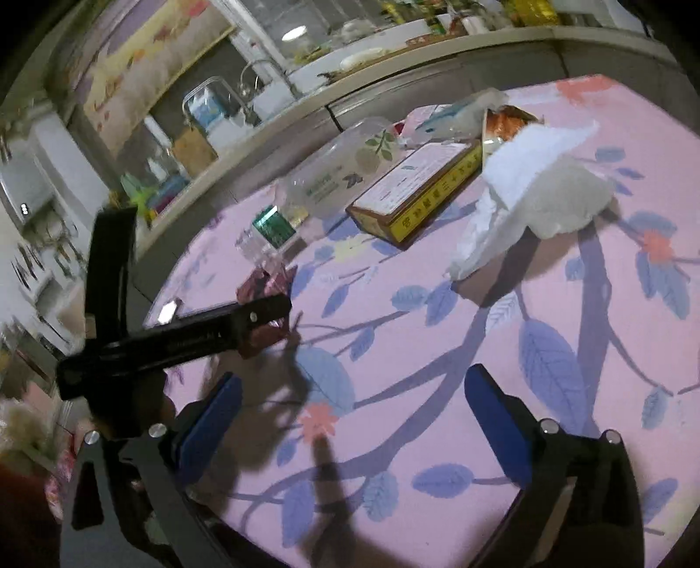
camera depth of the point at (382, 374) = 5.5 inches.
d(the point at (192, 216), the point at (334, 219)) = 28.3 inches.
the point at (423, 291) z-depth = 6.2 inches.
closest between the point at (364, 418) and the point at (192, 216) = The point at (364, 418).
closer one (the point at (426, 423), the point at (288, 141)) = The point at (426, 423).
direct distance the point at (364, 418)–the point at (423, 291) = 3.2 inches.
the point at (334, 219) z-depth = 10.5 inches.
